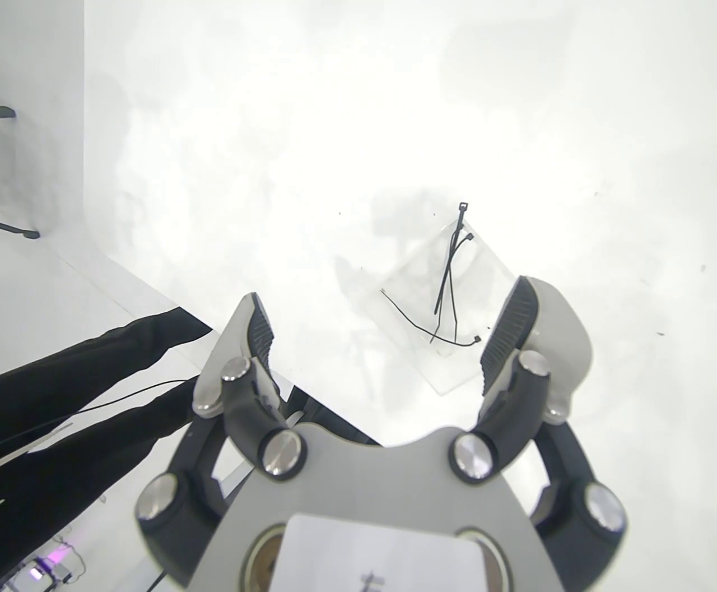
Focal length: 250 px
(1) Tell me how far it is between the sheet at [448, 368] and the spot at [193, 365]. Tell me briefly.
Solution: The distance of the sheet at [448, 368] from the spot at [193, 365] is about 1.690 meters.
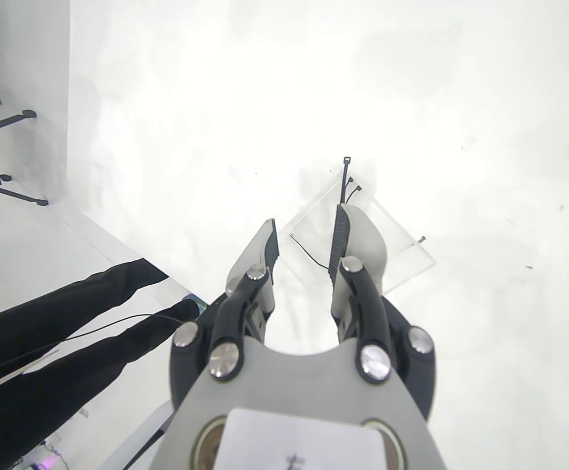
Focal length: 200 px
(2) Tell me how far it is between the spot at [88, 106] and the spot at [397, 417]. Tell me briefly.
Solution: The distance of the spot at [88, 106] from the spot at [397, 417] is about 0.426 meters.
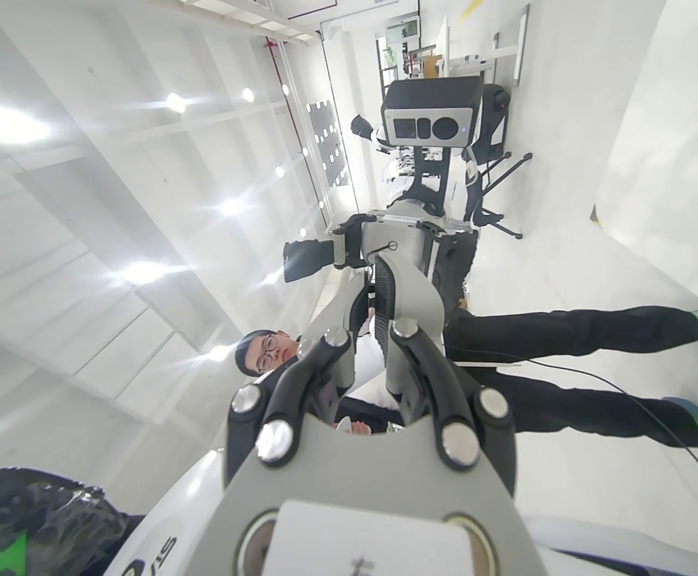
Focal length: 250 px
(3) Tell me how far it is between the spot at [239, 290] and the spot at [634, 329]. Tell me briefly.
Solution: The distance of the spot at [239, 290] from the spot at [634, 329] is about 4.345 meters.
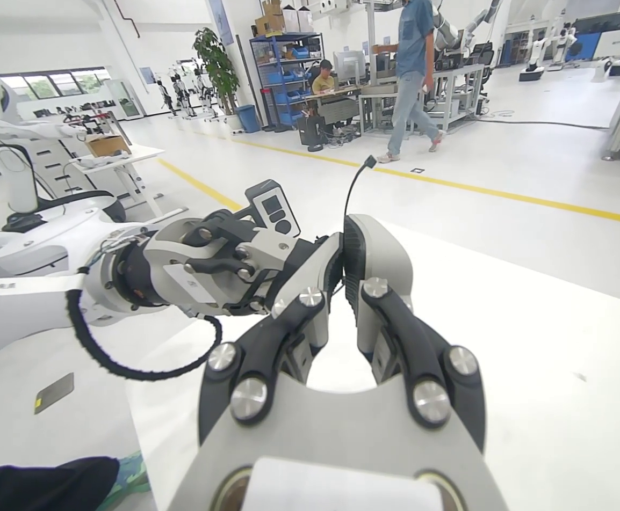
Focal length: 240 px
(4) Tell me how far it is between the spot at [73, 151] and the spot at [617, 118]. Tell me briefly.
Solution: The distance of the spot at [73, 151] from the spot at [617, 118] is about 5.088 meters.
